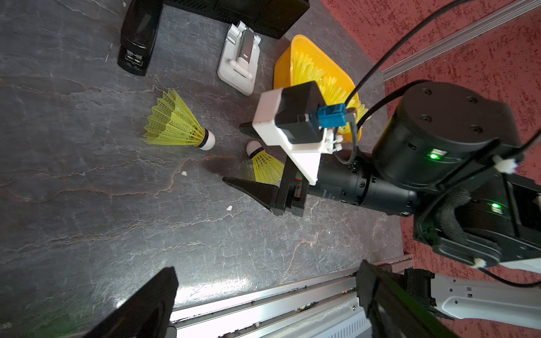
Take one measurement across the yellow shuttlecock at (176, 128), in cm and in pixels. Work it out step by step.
Physical span ≈ 4.9 cm
Opposite edges: (159, 144), (193, 114)
Apparent span = √((193 - 159)² + (144 - 114)²) = 45 px
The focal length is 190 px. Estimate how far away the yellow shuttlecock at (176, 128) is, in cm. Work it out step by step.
Depth = focal length · physical span / apparent span = 190 · 4.9 / 45 = 20.7 cm
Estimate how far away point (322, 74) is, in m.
0.45
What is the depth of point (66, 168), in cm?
18.3
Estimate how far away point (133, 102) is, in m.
0.23
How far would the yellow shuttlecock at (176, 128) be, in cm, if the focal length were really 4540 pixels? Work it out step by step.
Depth = focal length · physical span / apparent span = 4540 · 4.9 / 45 = 494.4 cm
